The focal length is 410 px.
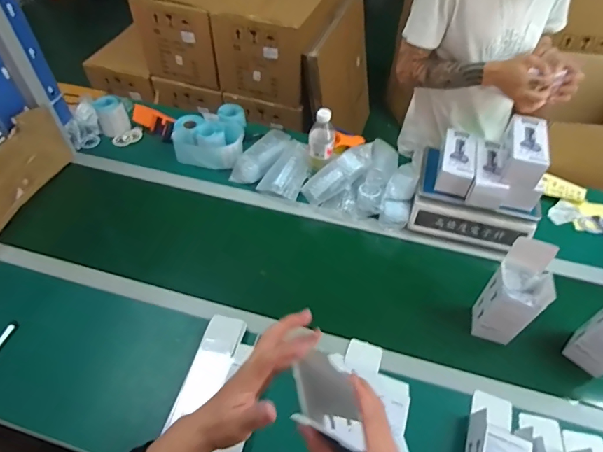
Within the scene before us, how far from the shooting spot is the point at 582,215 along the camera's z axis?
1.09 metres

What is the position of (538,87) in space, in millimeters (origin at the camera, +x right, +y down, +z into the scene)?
(503, -293, 876)

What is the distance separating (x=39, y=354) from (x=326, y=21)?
1.61 m

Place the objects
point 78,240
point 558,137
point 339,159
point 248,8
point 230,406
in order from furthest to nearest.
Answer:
point 248,8 > point 558,137 > point 78,240 > point 339,159 > point 230,406

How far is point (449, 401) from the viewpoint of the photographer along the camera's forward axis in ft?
2.56

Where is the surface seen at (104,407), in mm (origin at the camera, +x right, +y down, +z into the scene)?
(-393, 362, 805)

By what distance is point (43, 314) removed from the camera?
889 millimetres

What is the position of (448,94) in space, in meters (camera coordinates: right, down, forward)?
(0.384, -0.343, 1.076)

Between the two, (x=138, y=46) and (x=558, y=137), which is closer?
(x=558, y=137)

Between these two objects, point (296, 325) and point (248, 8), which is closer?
point (296, 325)

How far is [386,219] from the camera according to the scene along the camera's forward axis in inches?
40.63

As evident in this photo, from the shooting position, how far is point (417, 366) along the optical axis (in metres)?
0.83

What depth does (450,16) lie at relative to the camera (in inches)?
36.85

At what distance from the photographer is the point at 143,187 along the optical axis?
1.21 m

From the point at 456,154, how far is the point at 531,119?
17.9 centimetres

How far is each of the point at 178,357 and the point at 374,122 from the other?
2241 millimetres

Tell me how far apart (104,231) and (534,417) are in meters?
1.17

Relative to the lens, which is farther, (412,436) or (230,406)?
(412,436)

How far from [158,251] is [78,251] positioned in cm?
23.7

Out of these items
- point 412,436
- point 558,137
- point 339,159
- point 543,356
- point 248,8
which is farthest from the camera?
point 248,8

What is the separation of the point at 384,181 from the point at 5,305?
92.3cm

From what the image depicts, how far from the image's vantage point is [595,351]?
79.7cm

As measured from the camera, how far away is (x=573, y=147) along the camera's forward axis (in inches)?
50.54
